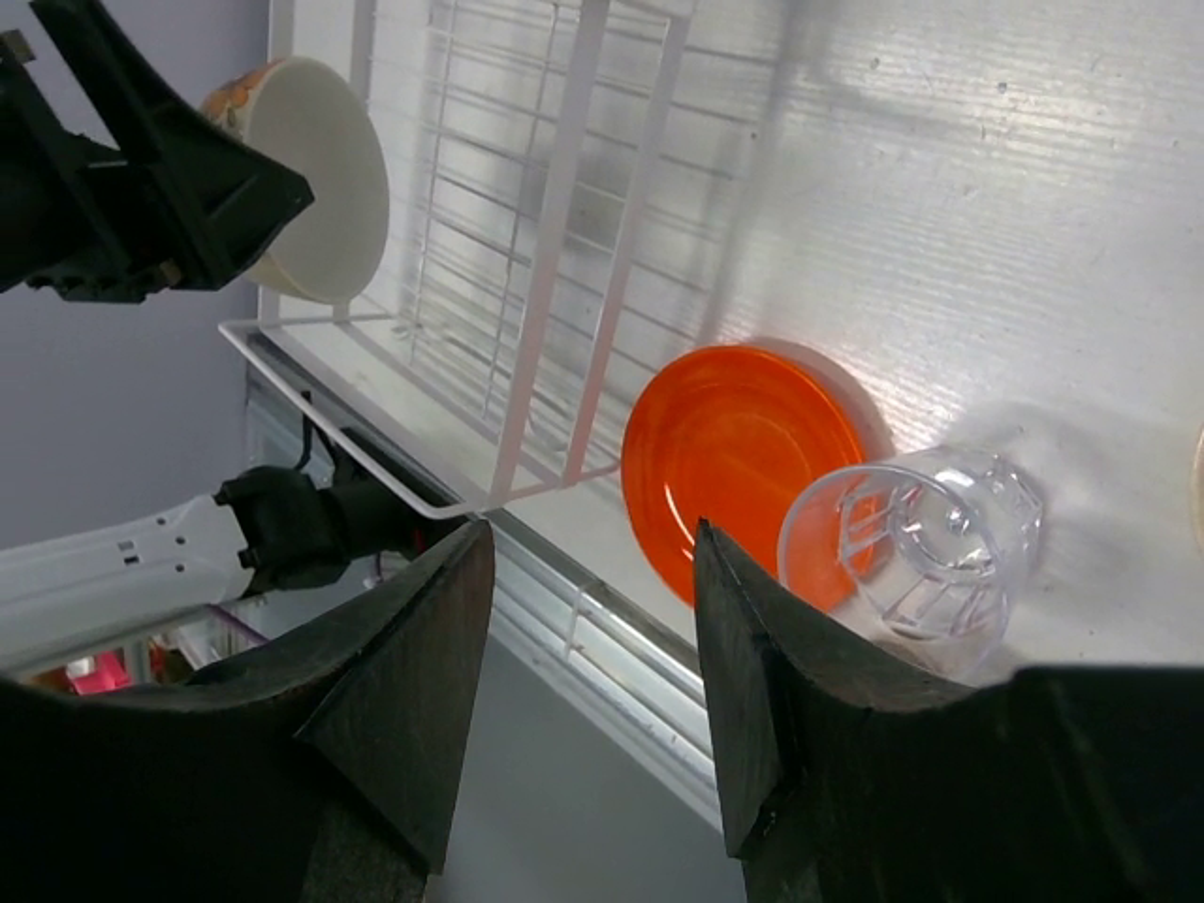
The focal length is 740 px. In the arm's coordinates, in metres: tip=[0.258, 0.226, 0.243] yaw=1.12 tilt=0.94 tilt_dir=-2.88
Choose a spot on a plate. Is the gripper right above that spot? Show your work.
Plate: at (744, 471)
Going straight down, the gripper lands at: (971, 405)
Offset right in the picture ≈ -0.109 m
Offset up in the picture ≈ -0.046 m
Picture right, in the arm's axes = (cos(yaw), sin(yaw)) = (cos(1.12), sin(1.12)) = (0.436, 0.900)
Picture up, in the arm's axes = (-sin(yaw), cos(yaw)) = (-0.900, 0.436)
Move = offset right × picture right + offset up × picture up = -0.109 × (0.436, 0.900) + (-0.046) × (-0.900, 0.436) = (-0.006, -0.118) m
Goal = tip + move = (0.258, 0.226) + (-0.006, -0.118) = (0.252, 0.108) m
Distance to move = √((-0.006)² + (-0.118)²) = 0.118 m
Lined up (within 0.02 m)? 0.118 ≥ 0.02, so no
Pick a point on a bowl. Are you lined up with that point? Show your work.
Bowl: at (320, 179)
Going straight down, the gripper lands at: (971, 405)
Offset right in the picture ≈ -0.275 m
Offset up in the picture ≈ 0.104 m
Picture right, in the arm's axes = (cos(yaw), sin(yaw)) = (cos(1.12), sin(1.12)) = (0.436, 0.900)
Picture up, in the arm's axes = (-sin(yaw), cos(yaw)) = (-0.900, 0.436)
Move = offset right × picture right + offset up × picture up = -0.275 × (0.436, 0.900) + 0.104 × (-0.900, 0.436) = (-0.214, -0.202) m
Goal = tip + move = (0.258, 0.226) + (-0.214, -0.202) = (0.044, 0.024) m
Distance to move = √((-0.214)² + (-0.202)²) = 0.294 m
Lined up (within 0.02 m)? 0.294 ≥ 0.02, so no
